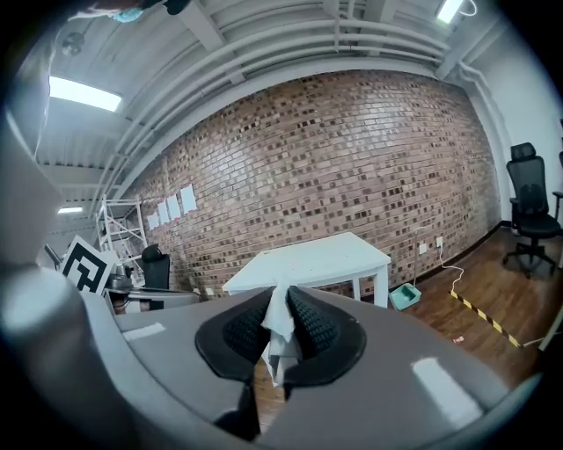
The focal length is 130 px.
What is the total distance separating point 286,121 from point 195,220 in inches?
54.02

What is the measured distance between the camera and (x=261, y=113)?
1.081 m

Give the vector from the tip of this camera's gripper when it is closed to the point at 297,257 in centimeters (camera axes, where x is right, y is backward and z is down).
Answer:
(9.3, -67.2, 16.7)

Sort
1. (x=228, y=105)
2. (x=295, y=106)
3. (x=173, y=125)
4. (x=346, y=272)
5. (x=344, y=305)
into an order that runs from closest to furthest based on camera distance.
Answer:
(x=344, y=305) < (x=346, y=272) < (x=295, y=106) < (x=228, y=105) < (x=173, y=125)

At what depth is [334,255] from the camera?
0.664m

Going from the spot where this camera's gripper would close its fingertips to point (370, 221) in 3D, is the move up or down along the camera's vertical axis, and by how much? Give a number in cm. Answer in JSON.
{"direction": "up", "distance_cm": 4.9}

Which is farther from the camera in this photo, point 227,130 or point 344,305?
point 227,130

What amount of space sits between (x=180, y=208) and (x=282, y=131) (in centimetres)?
141.6

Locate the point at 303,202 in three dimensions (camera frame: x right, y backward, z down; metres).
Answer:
(0.164, -1.094, -0.158)

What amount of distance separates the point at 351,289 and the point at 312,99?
71.92 inches

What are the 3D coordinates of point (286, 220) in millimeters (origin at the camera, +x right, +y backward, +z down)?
(25, -1133, -11)

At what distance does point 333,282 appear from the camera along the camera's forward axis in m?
0.519

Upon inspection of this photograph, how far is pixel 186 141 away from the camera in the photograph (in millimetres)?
1264

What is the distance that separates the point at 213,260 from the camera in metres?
1.315

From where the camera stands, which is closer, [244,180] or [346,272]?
[346,272]

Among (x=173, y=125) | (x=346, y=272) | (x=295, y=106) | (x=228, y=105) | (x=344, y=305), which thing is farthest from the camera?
(x=173, y=125)

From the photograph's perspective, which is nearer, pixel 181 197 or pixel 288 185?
pixel 288 185

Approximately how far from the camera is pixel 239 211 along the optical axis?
47.46 inches

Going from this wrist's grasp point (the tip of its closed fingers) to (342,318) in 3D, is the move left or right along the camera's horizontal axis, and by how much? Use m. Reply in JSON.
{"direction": "right", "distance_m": 0.035}

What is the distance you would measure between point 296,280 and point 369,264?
315 mm

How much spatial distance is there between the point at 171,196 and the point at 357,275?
200.1 centimetres

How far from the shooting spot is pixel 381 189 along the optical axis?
958mm

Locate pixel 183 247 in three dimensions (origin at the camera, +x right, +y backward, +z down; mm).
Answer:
(-1230, -1393, 321)

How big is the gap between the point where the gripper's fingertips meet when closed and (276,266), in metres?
0.645

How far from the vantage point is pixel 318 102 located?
978 mm

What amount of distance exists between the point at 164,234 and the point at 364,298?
97.67 inches

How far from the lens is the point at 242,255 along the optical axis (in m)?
1.240
